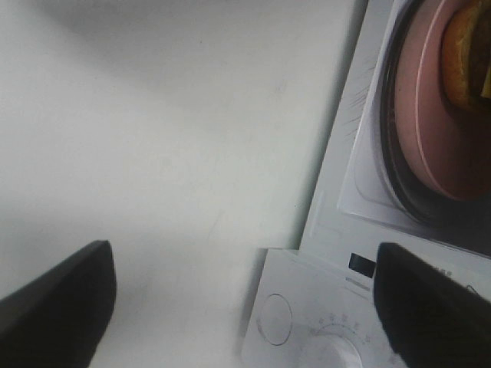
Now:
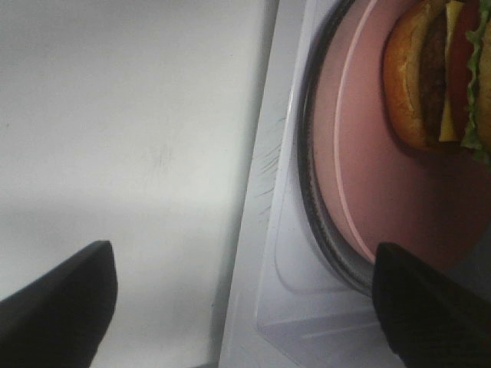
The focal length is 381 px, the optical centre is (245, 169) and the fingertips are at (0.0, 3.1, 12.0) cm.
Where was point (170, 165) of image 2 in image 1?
[284, 93]
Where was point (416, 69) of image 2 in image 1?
[469, 45]
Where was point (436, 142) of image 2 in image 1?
[476, 101]
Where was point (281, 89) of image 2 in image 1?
[373, 46]
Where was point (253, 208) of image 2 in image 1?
[340, 131]
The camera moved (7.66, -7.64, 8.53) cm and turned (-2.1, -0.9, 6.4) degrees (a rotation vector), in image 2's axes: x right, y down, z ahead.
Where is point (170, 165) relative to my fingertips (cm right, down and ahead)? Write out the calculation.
Match in image 1: (284, 93)
Lens distortion: small
Corrected for the turn = (284, 93) rotated by (2.1, 0.9, -6.4) degrees = (281, 74)
Disparity in x = 281 − 170 = 111 px
Pixels from centre = 281 − 245 = 36 px
Depth = (focal length × move right − pixels from centre × move ahead) ÷ disparity = (381 × 7.66 − 36 × 8.53) ÷ 111 = (2918.46 − 307.08) ÷ 111 = 2611.38 ÷ 111 = 23.5 cm
Right of the camera = (x − centre x) × depth ÷ focal length = (170 − 245) × 23.5 ÷ 381 = -4.6 cm
Down from the camera = (y − centre y) × depth ÷ focal length = (165 − 169) × 23.5 ÷ 381 = -0.2 cm
Offset = (right, down, depth) − fingertips = (-4.6, -0.2, 23.5) − (0.0, 3.1, 12.0) = (-4.6, -3.3, 11.5) cm
Is that point where the fingertips would close? no
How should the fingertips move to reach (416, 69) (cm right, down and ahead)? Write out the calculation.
Match in image 1: (469, 45)
Lens distortion: small
Corrected for the turn = (469, 45) rotated by (2.1, 0.9, -6.4) degrees = (464, 3)
Disparity in y = 3 − 69 = -66 px
Pixels from centre = 3 − 169 = -166 px
Depth = (focal length × move down − pixels from centre × move ahead) ÷ disparity = (381 × (-7.64) − (-166) × 8.53) ÷ (-66) = (-2910.84 − (-1415.98)) ÷ (-66) = -1494.86 ÷ (-66) = 22.6 cm
Right of the camera ≈ 10.0 cm
Down from the camera ≈ -5.8 cm
Offset = (right, down, depth) − fingertips = (10.0, -5.8, 22.6) − (0.0, 3.1, 12.0) = (10.0, -8.9, 10.6) cm
Is that point where the fingertips would close? no
